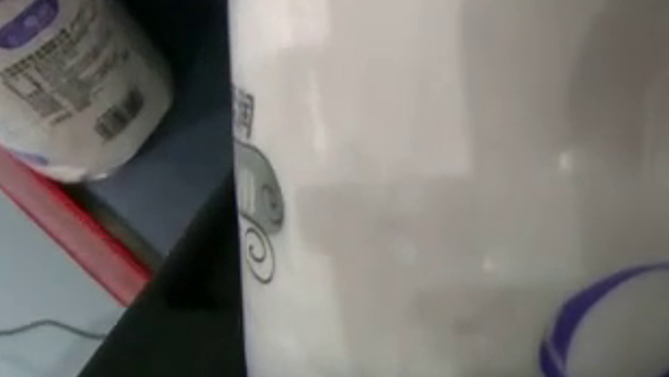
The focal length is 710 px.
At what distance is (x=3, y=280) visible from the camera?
52.83 inches

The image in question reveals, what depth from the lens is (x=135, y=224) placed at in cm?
34.5

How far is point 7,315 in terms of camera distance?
132.3 centimetres

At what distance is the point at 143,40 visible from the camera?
0.337m

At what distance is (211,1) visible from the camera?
0.381 meters

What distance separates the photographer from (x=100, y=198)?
0.356m

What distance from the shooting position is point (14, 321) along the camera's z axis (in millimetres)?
1318
